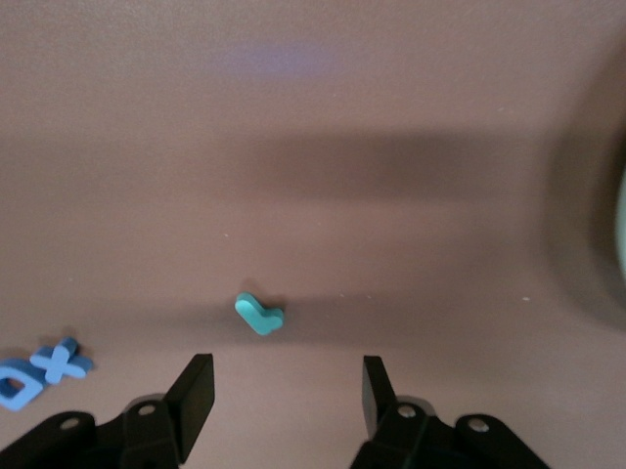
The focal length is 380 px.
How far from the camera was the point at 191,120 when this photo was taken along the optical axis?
0.550 ft

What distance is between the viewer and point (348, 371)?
228 mm

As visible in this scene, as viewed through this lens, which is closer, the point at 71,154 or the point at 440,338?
the point at 71,154

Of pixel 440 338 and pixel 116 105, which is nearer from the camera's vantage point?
pixel 116 105

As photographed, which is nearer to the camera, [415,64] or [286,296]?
[415,64]

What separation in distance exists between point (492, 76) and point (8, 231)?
0.241 metres

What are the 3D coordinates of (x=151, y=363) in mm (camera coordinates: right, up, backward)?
(-98, -76, -224)

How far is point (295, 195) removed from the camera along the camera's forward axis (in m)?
0.183

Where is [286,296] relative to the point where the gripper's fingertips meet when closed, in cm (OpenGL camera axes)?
(-0.5, 2.7, -4.2)

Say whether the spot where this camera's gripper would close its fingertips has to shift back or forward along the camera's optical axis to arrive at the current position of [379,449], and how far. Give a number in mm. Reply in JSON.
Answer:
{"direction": "back", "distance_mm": 73}

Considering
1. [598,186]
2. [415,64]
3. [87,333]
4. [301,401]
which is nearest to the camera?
[415,64]

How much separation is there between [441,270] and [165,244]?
0.472ft

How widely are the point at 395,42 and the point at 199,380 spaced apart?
6.09 inches

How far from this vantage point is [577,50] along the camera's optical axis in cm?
15.8

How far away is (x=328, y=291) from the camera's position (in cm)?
20.5

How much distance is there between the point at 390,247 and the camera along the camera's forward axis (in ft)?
0.639

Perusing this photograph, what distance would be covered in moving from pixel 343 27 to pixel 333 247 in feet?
0.328

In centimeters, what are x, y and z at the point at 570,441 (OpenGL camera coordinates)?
(17.4, -14.0, -25.6)

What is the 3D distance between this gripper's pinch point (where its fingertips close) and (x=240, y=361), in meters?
0.070

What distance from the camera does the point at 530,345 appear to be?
0.727 ft

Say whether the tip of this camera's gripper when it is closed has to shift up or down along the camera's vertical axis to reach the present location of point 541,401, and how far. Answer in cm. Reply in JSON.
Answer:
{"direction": "down", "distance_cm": 4.6}

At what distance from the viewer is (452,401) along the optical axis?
9.42 inches

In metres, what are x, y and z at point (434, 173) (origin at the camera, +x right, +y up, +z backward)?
(0.057, 0.030, -0.179)

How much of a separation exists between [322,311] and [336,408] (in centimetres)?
7.6

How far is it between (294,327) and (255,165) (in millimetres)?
94

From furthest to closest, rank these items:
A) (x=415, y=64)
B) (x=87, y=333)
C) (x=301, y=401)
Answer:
(x=301, y=401) > (x=87, y=333) > (x=415, y=64)

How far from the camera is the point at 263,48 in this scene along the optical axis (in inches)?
6.15
